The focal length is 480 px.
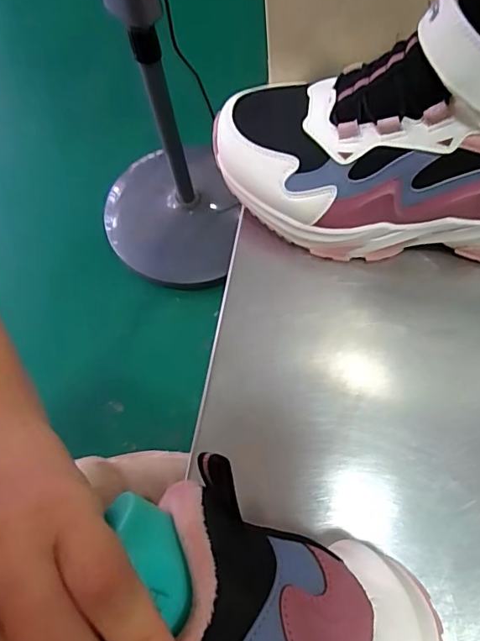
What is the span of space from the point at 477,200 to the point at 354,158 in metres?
0.07

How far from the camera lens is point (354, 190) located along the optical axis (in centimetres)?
28.8

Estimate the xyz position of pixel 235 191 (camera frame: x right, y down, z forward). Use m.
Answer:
(0.002, -0.080, 0.327)

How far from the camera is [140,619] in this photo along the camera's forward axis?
129 millimetres

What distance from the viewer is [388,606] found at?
0.555ft

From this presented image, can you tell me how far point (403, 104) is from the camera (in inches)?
10.13

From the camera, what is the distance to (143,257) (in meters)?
1.43

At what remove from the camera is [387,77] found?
0.26 meters

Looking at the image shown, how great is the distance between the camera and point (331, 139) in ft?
0.94

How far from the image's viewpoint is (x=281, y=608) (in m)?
0.15

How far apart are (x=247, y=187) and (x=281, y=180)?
0.084 ft

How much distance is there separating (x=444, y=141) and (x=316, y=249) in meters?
0.10

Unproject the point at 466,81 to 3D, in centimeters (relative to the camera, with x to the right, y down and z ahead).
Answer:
(11.1, -11.1, 22.9)

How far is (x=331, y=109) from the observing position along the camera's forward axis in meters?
0.29

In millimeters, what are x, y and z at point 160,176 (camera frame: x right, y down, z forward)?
(-176, -348, 1303)

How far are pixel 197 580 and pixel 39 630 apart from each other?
0.159ft
